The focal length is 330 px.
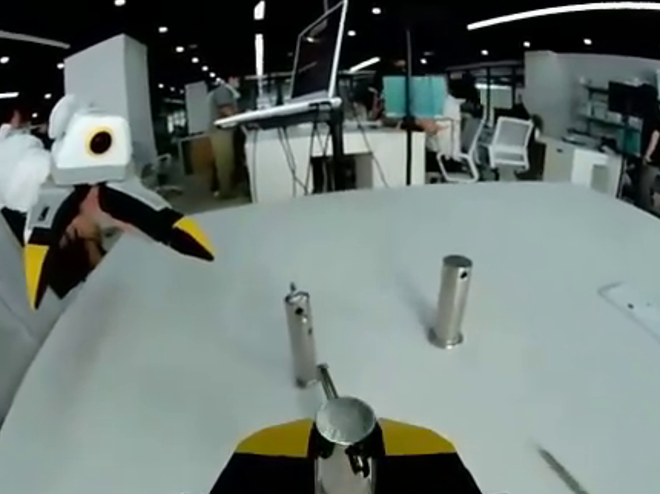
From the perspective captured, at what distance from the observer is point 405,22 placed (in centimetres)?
157.8

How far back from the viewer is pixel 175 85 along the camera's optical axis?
174.83 inches

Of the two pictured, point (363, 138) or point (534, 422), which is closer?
point (534, 422)

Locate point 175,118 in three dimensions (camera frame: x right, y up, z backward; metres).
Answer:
(-2.507, 2.158, -4.629)

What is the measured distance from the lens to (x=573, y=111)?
3781mm

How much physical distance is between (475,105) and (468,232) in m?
5.125

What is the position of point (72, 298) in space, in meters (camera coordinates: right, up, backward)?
(-0.312, -0.054, -0.300)

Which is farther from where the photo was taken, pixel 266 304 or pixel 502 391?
pixel 266 304

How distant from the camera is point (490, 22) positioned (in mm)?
3756

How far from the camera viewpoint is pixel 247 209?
0.541 metres

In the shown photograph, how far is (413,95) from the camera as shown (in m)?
1.715

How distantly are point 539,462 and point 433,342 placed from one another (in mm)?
117

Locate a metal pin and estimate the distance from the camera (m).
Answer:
(344, 454), 0.087 m

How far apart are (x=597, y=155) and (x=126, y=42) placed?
19.312 ft

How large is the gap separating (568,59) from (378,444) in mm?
6152

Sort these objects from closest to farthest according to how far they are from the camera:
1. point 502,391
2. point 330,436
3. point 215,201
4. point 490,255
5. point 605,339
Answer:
point 330,436 < point 502,391 < point 605,339 < point 490,255 < point 215,201

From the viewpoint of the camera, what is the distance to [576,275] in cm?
29.1

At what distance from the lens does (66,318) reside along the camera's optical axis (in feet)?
0.854
